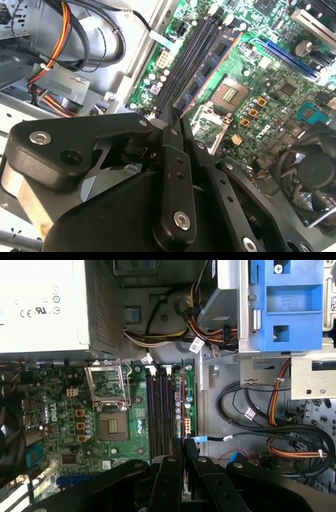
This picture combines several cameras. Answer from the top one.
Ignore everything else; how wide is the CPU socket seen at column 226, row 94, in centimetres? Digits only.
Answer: 3.7
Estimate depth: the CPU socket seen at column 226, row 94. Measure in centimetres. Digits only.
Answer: 28.9
